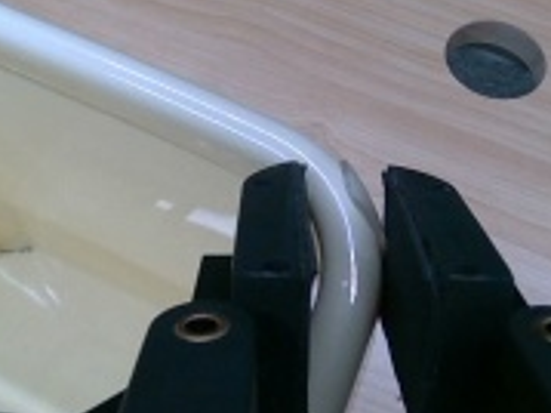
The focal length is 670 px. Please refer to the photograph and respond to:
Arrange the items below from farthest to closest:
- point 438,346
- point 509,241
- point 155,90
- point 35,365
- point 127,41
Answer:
1. point 127,41
2. point 509,241
3. point 35,365
4. point 155,90
5. point 438,346

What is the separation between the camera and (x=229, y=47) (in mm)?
332

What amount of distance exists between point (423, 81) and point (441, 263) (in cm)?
25.9

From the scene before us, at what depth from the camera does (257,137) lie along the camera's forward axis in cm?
10.7

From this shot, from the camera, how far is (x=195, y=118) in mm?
111

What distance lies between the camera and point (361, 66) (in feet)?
1.071

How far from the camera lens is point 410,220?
87 mm

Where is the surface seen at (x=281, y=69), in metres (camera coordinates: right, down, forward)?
(0.003, -0.067, 0.326)

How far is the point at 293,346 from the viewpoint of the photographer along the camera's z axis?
0.076m

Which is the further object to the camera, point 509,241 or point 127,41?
point 127,41

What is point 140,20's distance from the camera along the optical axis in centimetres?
34.0

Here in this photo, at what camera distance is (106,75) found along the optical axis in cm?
11.7

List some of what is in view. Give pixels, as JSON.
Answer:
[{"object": "bin", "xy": [103, 124]}]

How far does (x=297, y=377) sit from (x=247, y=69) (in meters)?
0.264

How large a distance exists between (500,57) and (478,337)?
0.983ft

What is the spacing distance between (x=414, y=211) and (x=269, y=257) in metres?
0.023

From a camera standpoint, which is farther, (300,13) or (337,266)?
(300,13)

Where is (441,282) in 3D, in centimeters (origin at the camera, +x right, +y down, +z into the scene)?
(1.8, 0.8, 7.5)
